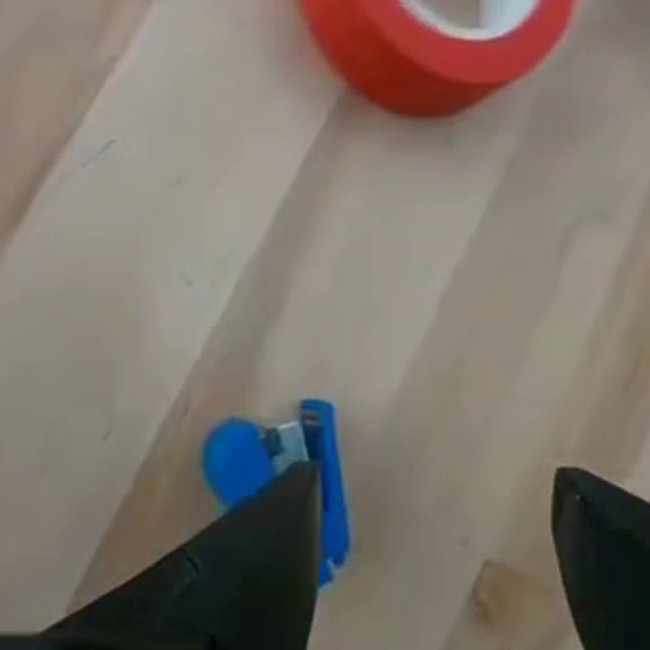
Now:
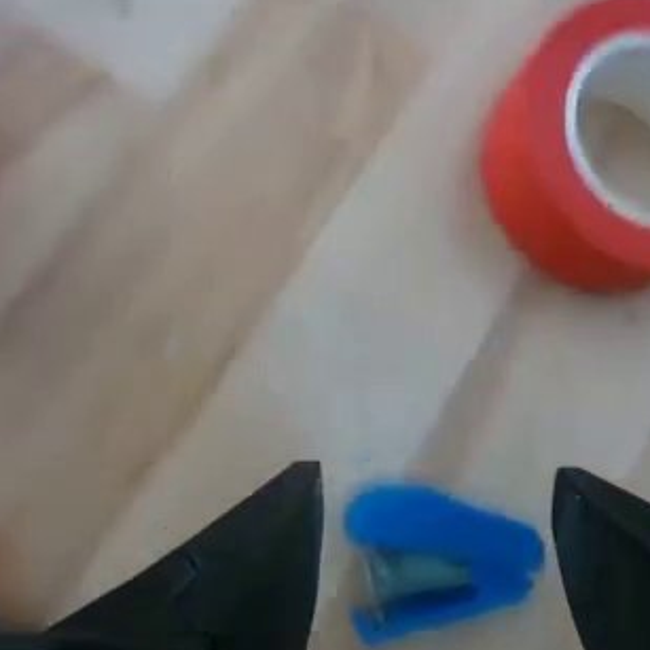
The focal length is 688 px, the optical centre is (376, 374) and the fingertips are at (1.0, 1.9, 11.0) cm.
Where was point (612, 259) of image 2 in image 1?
[427, 70]
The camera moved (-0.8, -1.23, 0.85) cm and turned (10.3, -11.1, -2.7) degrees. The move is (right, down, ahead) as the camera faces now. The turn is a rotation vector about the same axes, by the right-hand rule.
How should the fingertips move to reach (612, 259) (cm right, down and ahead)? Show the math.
Match in image 1: (427, 70)
Lens distortion: small
With the camera's turn undone = (427, 70) rotated by (-10.3, 11.1, 2.7) degrees = (569, 207)
Shift in y = 207 - 259 = -52 px
Pixels from centre = 207 - 374 = -167 px
Depth = (focal length · move down - pixels from centre · move ahead) / shift = (688 · (-1.23) - (-167) · 0.85) / (-52) = (-846.24 - (-141.95)) / (-52) = -704.29 / (-52) = 13.5 cm
Right of the camera = (x - centre x) · depth / focal length = (612 - 376) · 13.5 / 688 = 4.6 cm
Down from the camera = (y - centre y) · depth / focal length = (259 - 374) · 13.5 / 688 = -2.3 cm
From the fingertips = (right, down, depth) - fingertips = (4.6, -2.3, 13.5) - (1.0, 1.9, 11.0) = (3.6, -4.2, 2.5) cm
Would closing now pinch that exact spot? no
